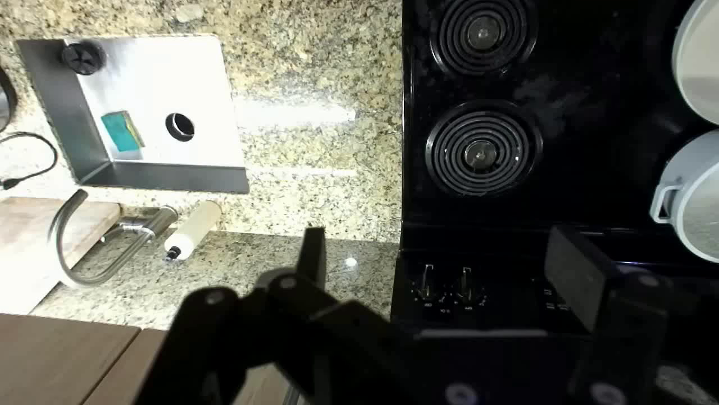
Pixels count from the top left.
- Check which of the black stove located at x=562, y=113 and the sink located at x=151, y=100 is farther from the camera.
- The sink
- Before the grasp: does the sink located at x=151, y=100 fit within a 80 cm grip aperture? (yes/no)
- Yes
